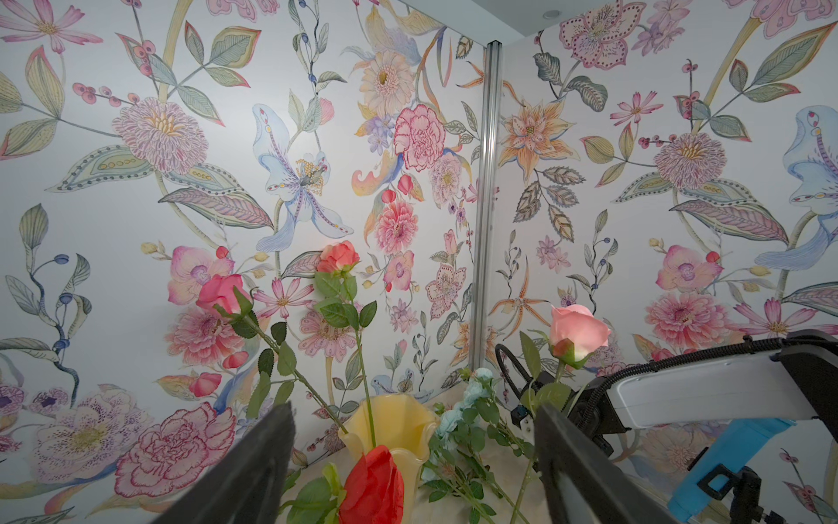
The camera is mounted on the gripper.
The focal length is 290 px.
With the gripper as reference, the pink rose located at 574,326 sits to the right.
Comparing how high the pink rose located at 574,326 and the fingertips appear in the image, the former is higher.
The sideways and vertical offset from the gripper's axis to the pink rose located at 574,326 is 7in to the right and 4in down.
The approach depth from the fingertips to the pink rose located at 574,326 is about 7in.
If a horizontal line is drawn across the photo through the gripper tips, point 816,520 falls below it.
